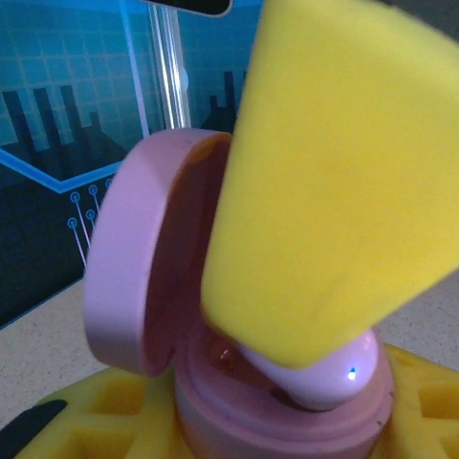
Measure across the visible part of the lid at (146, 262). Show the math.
Physical size ≈ 3.5 cm
Edges: (128, 369), (170, 130)
Apparent size = sqrt((170 - 128)^2 + (369 - 130)^2) = 243 px
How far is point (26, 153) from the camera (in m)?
0.53
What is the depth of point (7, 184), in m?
0.51
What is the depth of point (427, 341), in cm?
45.6
